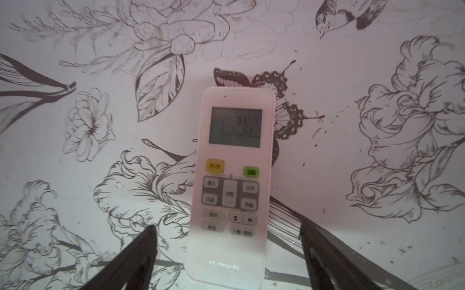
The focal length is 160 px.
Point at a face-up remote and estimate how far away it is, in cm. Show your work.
Position in the image: (226, 239)
Edge pixels: (193, 184), (269, 190)
Size in the image = sqrt((269 - 193)**2 + (190 - 184)**2) = 76 px
Real size ~ 5.5 cm
Distance = focal length * real size / size in the image = 160 * 5.5 / 76 = 11.6 cm
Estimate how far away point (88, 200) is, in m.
0.148
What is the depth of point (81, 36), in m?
0.167
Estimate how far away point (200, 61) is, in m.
0.147
